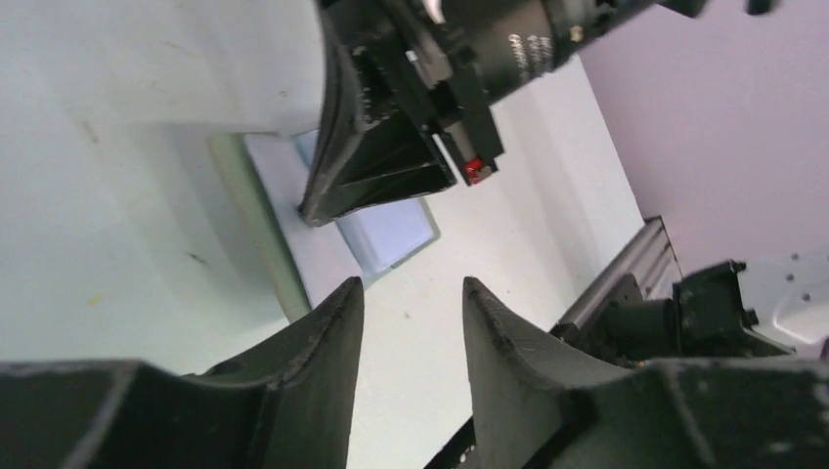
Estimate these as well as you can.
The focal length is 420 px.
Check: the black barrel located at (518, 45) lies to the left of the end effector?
No.
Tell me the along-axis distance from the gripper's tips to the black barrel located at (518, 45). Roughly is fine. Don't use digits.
Seven centimetres.
